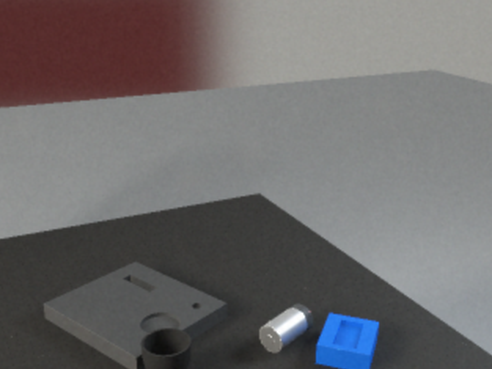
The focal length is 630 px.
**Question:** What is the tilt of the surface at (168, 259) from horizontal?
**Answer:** 0 deg

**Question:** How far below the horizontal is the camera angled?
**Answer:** 21 deg

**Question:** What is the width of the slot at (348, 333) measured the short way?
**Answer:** 2.6 centimeters

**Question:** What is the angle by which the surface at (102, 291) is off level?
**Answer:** 0 deg

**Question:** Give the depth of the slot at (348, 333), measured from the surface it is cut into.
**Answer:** 0.6 centimeters

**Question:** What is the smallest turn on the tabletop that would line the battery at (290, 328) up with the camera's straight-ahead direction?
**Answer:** 40 deg

